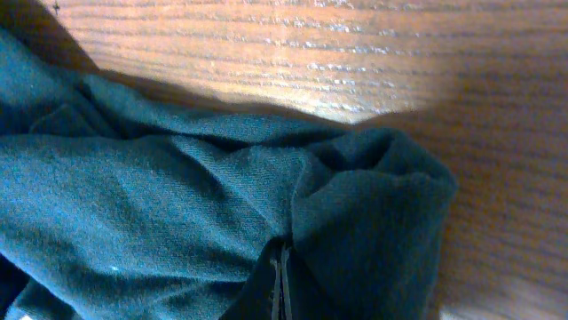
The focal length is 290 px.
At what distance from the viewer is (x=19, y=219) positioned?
0.372 feet

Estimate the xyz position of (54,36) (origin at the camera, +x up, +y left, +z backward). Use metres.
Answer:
(0.061, 0.114, -0.143)

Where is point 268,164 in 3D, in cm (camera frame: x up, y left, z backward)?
(-0.2, 0.4, -9.0)

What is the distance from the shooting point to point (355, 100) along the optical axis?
0.083 meters

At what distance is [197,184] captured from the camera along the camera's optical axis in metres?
0.098

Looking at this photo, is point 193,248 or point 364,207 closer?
point 364,207

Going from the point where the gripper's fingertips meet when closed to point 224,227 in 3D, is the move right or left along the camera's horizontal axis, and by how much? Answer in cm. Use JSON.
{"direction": "left", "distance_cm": 1.9}

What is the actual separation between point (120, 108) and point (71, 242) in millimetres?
57

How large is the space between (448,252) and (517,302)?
0.019 meters

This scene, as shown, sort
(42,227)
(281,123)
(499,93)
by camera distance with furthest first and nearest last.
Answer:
(42,227) → (281,123) → (499,93)

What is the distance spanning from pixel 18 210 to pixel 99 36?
0.079m

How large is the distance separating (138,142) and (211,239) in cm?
4.4

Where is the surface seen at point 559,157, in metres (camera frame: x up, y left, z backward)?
(0.000, -0.063, -0.065)

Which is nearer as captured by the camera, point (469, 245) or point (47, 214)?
point (469, 245)

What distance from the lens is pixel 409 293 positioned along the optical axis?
0.257 feet

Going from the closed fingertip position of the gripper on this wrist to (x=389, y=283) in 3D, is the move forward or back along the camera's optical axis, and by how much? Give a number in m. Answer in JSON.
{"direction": "back", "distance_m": 0.018}

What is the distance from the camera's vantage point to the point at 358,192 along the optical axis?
3.06 inches

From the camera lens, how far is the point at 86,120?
0.127 m

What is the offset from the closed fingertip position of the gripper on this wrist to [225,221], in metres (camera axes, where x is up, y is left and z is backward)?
(0.014, 0.018, -0.002)

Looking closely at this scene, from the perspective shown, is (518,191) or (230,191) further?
(230,191)

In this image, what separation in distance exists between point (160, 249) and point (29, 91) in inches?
4.23

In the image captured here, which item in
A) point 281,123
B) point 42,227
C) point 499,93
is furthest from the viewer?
point 42,227

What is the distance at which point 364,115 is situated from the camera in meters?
0.082

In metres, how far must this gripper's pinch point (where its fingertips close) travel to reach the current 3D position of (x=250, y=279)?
0.029

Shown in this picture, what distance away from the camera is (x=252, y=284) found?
2.55 inches

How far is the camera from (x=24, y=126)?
13.9cm

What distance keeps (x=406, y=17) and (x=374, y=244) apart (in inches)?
2.37
